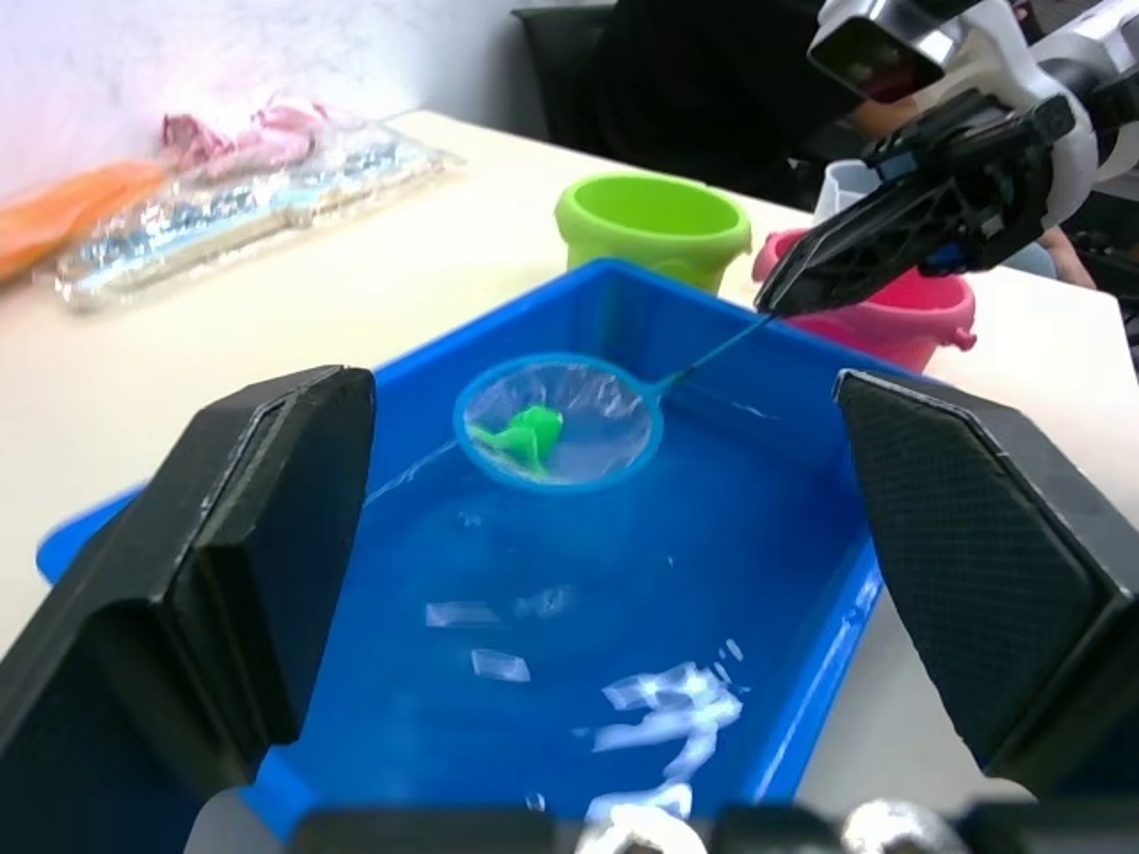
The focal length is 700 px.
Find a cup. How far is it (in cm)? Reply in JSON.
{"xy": [689, 217], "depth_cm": 45.0}
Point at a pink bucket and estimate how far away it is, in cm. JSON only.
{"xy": [919, 315], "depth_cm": 31.3}
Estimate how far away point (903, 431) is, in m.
0.082
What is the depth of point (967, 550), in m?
0.069
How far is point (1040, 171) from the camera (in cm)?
24.1
